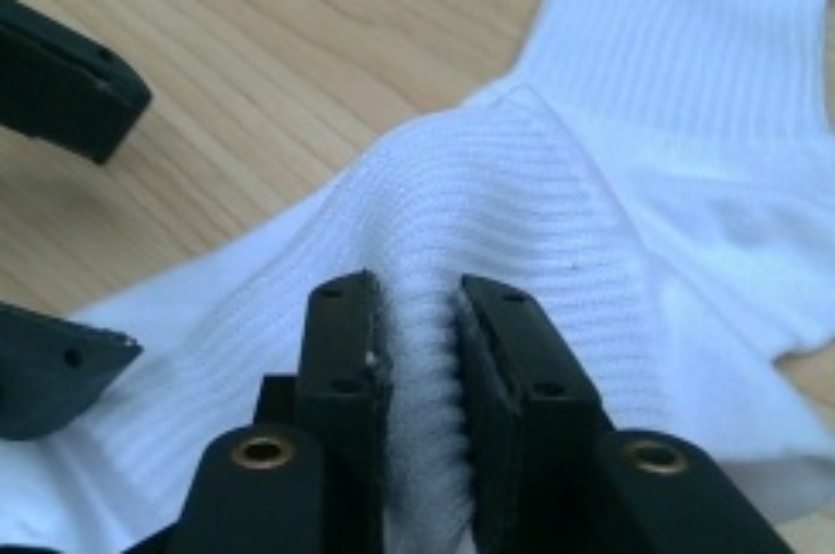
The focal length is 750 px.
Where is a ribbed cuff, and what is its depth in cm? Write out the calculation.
Position in the image: (675, 42)
Opposite edges: (545, 6), (824, 31)
Apparent size = √((824 - 545)² + (31 - 6)²) = 280 px
True size ≈ 7.3 cm
Distance = focal length · true size / apparent size = 750 · 7.3 / 280 = 19.6 cm
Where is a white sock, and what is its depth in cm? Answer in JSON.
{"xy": [480, 196], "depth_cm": 11.0}
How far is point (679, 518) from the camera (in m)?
0.061
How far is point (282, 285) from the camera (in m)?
0.128
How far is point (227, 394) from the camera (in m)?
0.116
